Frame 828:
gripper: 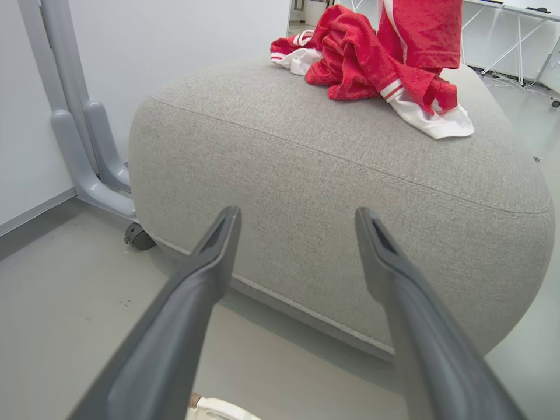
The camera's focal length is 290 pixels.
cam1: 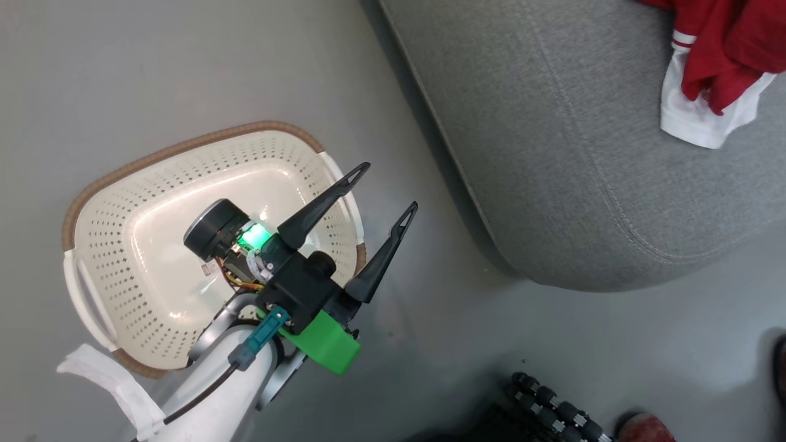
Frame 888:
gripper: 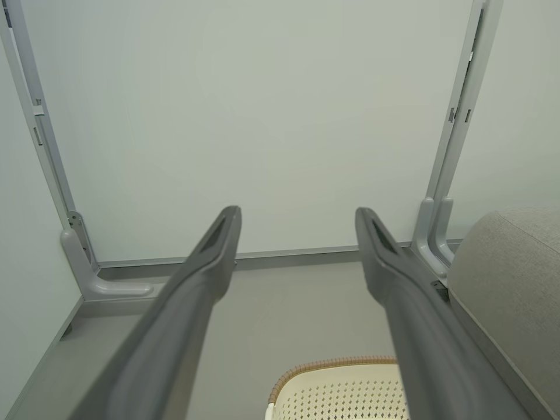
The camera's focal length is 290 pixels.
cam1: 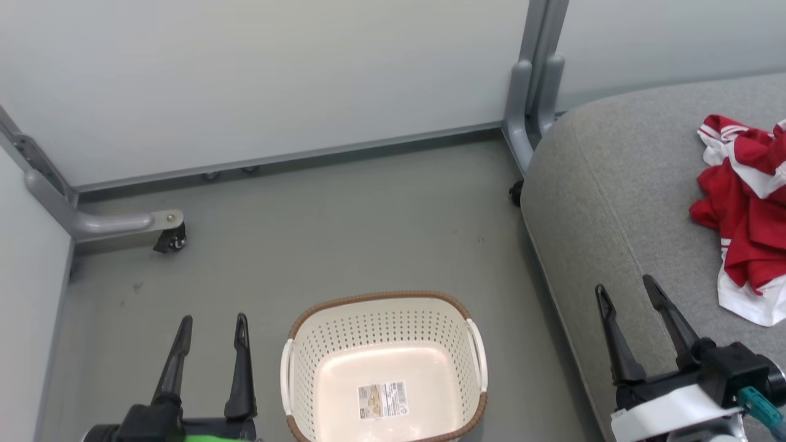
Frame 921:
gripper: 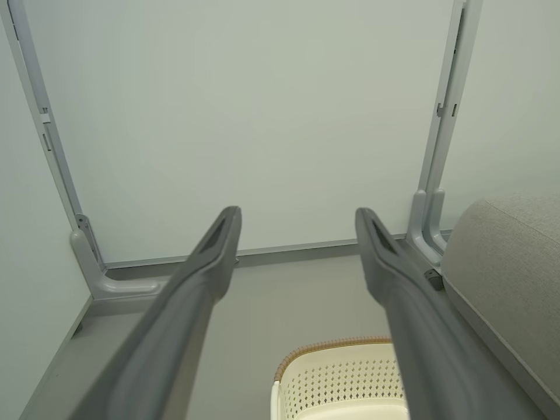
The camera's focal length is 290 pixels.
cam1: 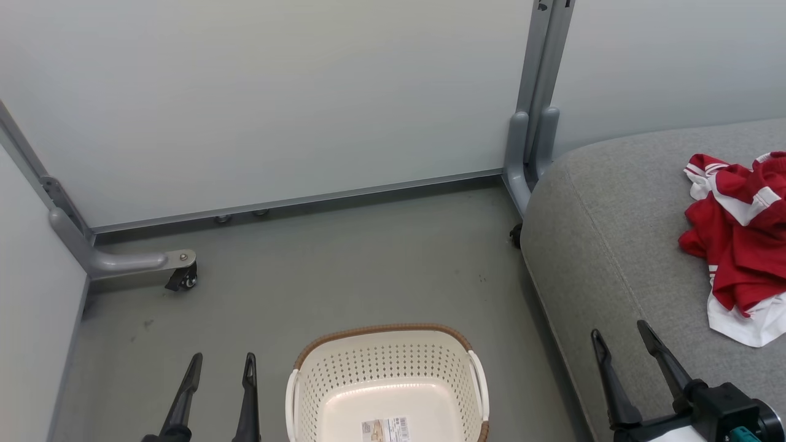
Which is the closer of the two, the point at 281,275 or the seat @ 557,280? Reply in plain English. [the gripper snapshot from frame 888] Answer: Of the seat @ 557,280 and the point at 281,275, the one nearer the lens is the seat @ 557,280.
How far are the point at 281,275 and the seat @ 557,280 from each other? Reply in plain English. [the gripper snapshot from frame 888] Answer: Measured point to point, the point at 281,275 and the seat @ 557,280 are 62.6 centimetres apart.
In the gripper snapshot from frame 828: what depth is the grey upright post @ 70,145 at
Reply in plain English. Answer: From the lens, the grey upright post @ 70,145 is about 53.4 centimetres away.
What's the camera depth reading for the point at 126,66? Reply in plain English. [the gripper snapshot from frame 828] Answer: The point at 126,66 is at a depth of 59.3 centimetres.
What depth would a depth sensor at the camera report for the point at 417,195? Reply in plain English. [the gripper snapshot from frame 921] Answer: Looking through the camera, the point at 417,195 is about 86.2 centimetres away.
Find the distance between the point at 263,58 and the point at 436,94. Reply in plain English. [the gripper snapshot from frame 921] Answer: The actual distance between the point at 263,58 and the point at 436,94 is close to 47.2 centimetres.
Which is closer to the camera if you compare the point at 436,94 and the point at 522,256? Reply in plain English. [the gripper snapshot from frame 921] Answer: Comparing how far the point at 436,94 and the point at 522,256 are from the camera, the nearer is the point at 522,256.
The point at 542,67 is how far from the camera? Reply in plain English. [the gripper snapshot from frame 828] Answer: Measured from the camera, the point at 542,67 is 245.7 centimetres away.
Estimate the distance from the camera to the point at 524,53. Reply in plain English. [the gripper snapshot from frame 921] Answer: The point at 524,53 lies at roughly 72.0 centimetres from the camera.
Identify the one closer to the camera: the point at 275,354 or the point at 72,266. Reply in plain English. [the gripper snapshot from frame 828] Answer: Out of the point at 275,354 and the point at 72,266, closest to the camera is the point at 275,354.
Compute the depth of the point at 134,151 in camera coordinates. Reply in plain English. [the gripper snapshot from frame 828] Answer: The point at 134,151 is at a depth of 39.3 centimetres.
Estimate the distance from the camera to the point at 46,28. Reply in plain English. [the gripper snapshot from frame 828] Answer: The range from the camera to the point at 46,28 is 44.6 centimetres.
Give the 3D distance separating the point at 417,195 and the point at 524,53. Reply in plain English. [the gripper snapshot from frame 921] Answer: A straight line from the point at 417,195 to the point at 524,53 would be 47.8 centimetres long.
